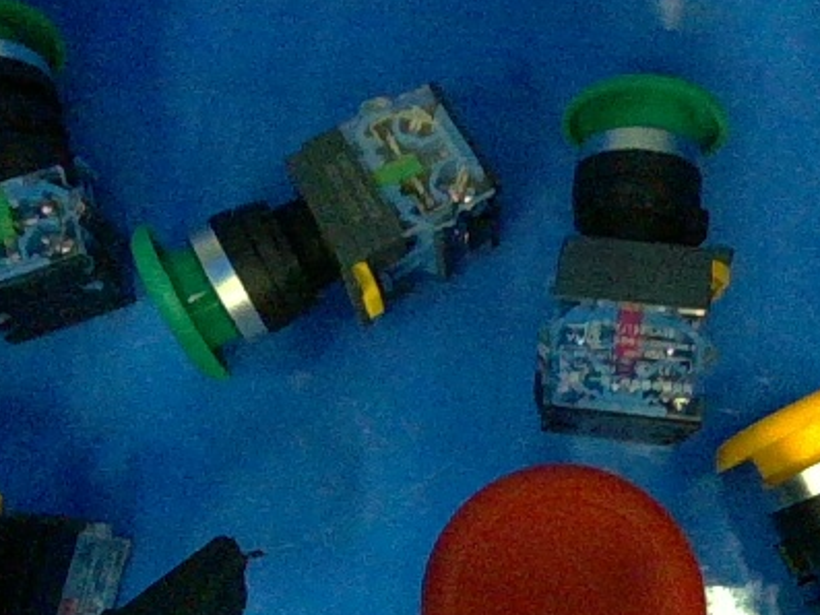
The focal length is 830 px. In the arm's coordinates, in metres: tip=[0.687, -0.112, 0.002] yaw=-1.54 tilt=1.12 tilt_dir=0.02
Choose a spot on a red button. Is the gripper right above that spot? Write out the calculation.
Red button: pixel (560, 607)
Going straight down, the gripper lands at: (560, 587)
Gap right in the picture ≈ 0.000 m
Gap up in the picture ≈ -0.002 m
Picture right, in the arm's axes = (cos(yaw), sin(yaw)) = (cos(-1.54), sin(-1.54)) = (0.031, -1.000)
Picture up, in the arm's axes = (-sin(yaw), cos(yaw)) = (1.000, 0.031)
Move = gap right × picture right + gap up × picture up = 0.000 × (0.031, -1.000) + (-0.002) × (1.000, 0.031) = (-0.002, 0.000) m
New position = tip + move = (0.687, -0.112) + (-0.002, 0.000) = (0.685, -0.112) m
Distance to move = √((-0.002)² + 0.000²) = 0.002 m
Lined up (within 0.02 m)? 0.002 < 0.02, so yes
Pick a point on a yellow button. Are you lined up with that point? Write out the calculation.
Yellow button: pixel (808, 436)
Going straight down, the gripper lands at: (560, 587)
Gap right in the picture ≈ 0.053 m
Gap up in the picture ≈ 0.043 m
Picture right, in the arm's axes = (cos(yaw), sin(yaw)) = (cos(-1.54), sin(-1.54)) = (0.031, -1.000)
Picture up, in the arm's axes = (-sin(yaw), cos(yaw)) = (1.000, 0.031)
Move = gap right × picture right + gap up × picture up = 0.053 × (0.031, -1.000) + 0.043 × (1.000, 0.031) = (0.045, -0.052) m
New position = tip + move = (0.687, -0.112) + (0.045, -0.052) = (0.732, -0.164) m
Distance to move = √(0.045² + (-0.052)²) = 0.069 m
Lined up (within 0.02 m)? 0.069 ≥ 0.02, so no
